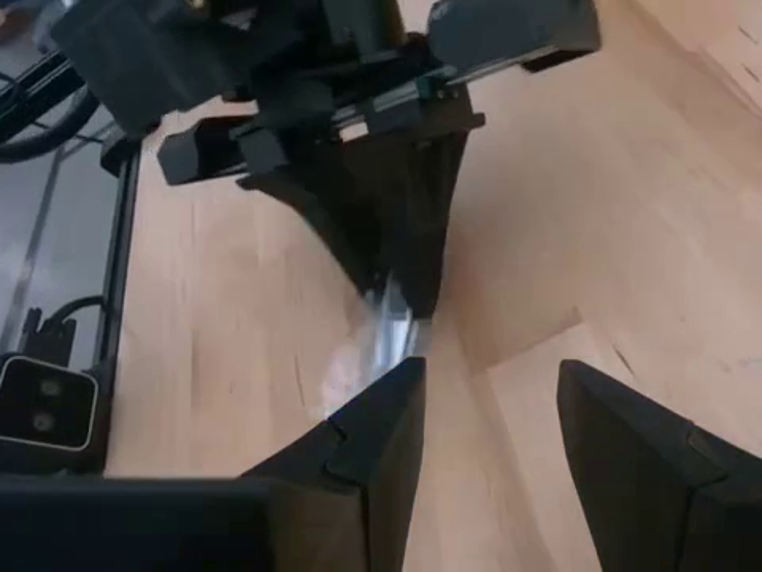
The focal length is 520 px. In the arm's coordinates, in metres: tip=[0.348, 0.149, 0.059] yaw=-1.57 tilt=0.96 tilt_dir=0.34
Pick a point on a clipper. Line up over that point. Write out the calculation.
Clipper: at (397, 332)
Where the gripper would land: (582, 448)
Gap right in the picture ≈ -0.069 m
Gap up in the picture ≈ 0.053 m
Picture right, in the arm's axes = (cos(yaw), sin(yaw)) = (cos(-1.57), sin(-1.57)) = (0.001, -1.000)
Picture up, in the arm's axes = (-sin(yaw), cos(yaw)) = (1.000, 0.001)
Move = gap right × picture right + gap up × picture up = -0.069 × (0.001, -1.000) + 0.053 × (1.000, 0.001) = (0.053, 0.069) m
Goal = tip + move = (0.348, 0.149) + (0.053, 0.069) = (0.401, 0.218) m
Distance to move = √(0.053² + 0.069²) = 0.087 m
Lined up before moving (within 0.02 m)? 0.087 ≥ 0.02, so no
